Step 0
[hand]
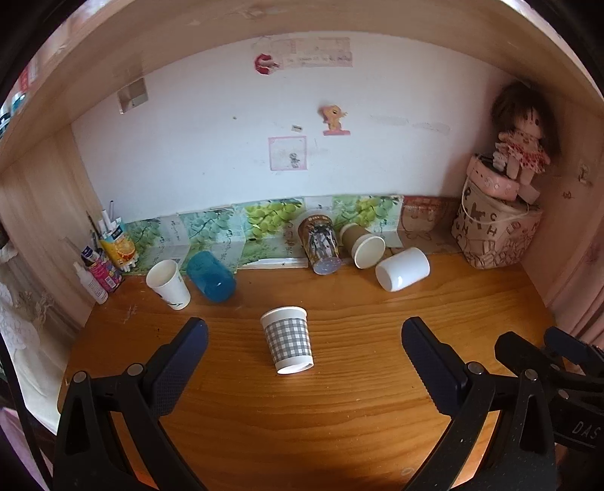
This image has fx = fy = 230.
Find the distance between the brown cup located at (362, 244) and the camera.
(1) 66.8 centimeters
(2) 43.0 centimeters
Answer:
(2)
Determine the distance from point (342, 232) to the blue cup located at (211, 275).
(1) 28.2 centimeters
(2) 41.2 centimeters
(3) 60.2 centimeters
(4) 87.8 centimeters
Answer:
(1)
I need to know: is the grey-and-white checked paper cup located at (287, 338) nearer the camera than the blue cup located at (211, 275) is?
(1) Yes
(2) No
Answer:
(1)
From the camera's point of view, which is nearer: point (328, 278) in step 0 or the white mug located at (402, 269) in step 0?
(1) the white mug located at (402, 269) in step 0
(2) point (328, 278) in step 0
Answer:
(1)
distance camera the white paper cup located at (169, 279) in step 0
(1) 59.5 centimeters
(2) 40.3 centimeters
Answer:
(2)
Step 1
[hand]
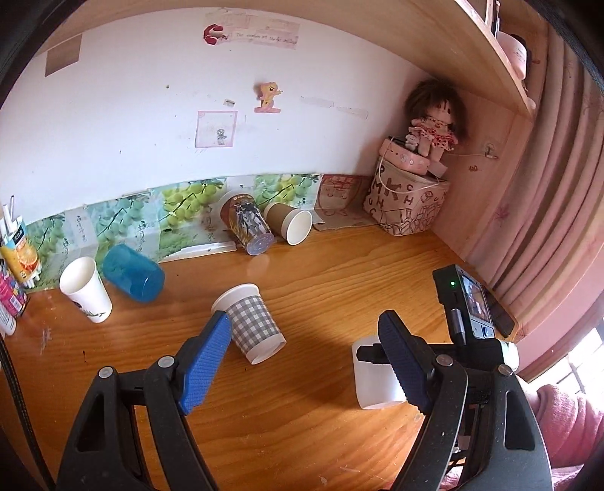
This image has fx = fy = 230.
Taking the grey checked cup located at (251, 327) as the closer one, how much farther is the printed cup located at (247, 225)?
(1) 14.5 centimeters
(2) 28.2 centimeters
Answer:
(1)
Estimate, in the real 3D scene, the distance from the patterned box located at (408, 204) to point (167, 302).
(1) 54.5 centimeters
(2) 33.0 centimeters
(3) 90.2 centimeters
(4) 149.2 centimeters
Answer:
(1)
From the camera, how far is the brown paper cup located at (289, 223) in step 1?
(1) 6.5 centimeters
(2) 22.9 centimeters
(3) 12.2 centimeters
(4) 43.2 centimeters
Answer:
(4)
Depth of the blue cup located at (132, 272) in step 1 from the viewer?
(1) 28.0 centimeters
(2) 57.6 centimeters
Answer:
(1)
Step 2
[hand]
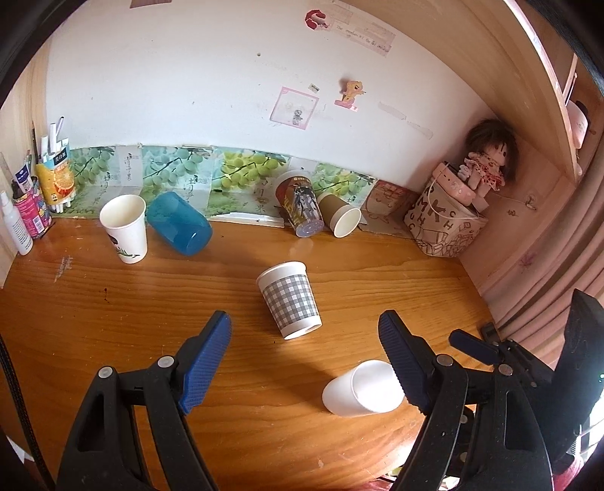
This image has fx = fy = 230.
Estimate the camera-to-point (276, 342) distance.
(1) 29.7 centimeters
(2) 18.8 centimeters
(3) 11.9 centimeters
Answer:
(1)
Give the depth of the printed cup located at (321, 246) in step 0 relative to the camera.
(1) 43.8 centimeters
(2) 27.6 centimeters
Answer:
(1)
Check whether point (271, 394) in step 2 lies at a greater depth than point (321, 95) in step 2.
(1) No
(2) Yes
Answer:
(1)
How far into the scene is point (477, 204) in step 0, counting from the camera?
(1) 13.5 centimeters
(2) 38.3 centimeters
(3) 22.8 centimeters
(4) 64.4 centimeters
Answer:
(2)
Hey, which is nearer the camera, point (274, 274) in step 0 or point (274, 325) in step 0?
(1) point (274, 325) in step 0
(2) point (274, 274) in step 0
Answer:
(1)
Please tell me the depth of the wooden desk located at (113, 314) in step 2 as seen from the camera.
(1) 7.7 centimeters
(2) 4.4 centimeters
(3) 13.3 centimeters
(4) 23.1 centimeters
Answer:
(4)
